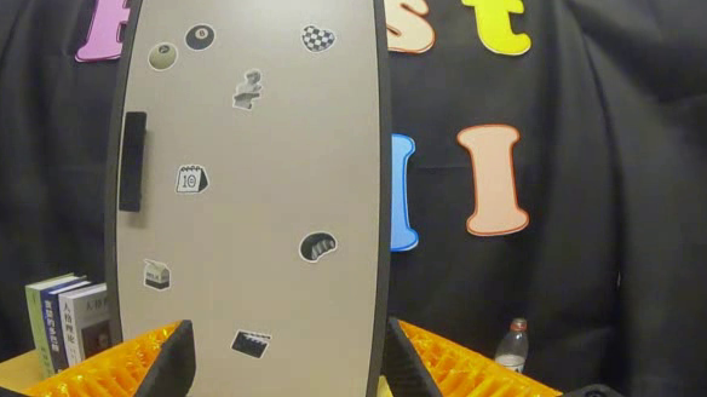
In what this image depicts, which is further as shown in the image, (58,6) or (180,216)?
(58,6)

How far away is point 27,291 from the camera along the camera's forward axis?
525 millimetres

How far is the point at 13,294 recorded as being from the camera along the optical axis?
821mm

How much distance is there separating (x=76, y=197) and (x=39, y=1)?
87.8cm

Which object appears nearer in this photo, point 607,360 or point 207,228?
point 207,228

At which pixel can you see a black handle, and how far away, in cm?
(132, 160), 45.5 cm

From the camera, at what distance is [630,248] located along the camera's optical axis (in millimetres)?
839

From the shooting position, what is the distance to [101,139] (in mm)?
910

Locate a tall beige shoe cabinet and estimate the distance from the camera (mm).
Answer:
(254, 179), 491 mm

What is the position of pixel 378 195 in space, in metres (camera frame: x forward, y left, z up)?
(0.508, -0.032, 0.004)

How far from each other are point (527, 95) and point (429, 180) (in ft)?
1.241

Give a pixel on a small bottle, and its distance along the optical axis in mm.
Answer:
[511,345], 667 mm

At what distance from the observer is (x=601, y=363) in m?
0.872

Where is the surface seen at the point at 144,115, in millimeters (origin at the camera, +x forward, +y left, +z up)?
(450, 267, 121)

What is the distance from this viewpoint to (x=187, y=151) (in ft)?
1.571

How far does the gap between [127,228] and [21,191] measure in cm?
75.6

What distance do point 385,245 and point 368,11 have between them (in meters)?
0.371

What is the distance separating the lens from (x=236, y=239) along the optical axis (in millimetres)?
491

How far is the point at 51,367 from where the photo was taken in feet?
1.749
